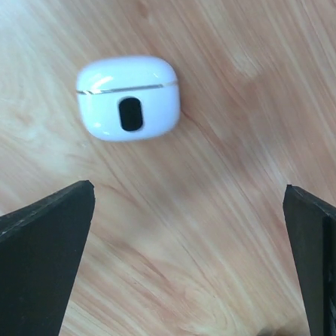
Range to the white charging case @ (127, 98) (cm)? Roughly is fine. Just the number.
16
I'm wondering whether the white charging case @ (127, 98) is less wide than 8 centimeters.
Yes
